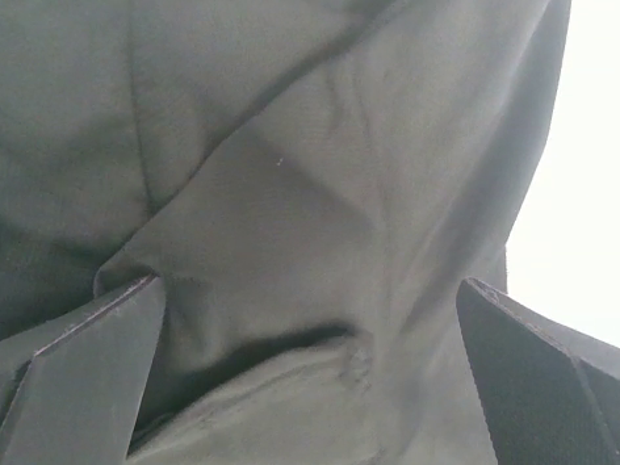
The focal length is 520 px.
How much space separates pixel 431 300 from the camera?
196 millimetres

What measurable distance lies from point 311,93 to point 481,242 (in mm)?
94

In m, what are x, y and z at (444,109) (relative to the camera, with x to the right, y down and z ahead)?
(0.043, -0.039, 0.164)

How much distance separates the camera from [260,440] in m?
0.183

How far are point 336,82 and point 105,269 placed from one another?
0.265 feet

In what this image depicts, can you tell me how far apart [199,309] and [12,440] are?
0.076 metres

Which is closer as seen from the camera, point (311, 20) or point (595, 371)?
point (595, 371)

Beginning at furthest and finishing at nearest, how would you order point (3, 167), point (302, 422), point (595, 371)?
point (302, 422)
point (3, 167)
point (595, 371)

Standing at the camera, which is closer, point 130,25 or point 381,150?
point 130,25

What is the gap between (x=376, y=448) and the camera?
21.5 cm

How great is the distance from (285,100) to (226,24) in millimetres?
25

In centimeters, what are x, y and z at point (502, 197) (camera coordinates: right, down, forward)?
(7.3, -1.3, 19.4)

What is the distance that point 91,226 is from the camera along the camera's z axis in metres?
0.130

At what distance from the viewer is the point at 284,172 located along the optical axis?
15.0 centimetres

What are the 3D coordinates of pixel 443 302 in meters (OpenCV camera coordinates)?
(0.051, 0.027, 0.198)

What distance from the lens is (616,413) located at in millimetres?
71

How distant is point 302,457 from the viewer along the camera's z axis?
197 mm

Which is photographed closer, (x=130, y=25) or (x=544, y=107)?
(x=130, y=25)

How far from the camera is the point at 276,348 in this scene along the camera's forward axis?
16.8 centimetres

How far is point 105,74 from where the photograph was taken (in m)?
0.122

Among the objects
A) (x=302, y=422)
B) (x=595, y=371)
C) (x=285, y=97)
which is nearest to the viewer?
(x=595, y=371)

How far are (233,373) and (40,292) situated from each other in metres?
0.064

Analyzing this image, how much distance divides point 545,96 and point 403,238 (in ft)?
0.259
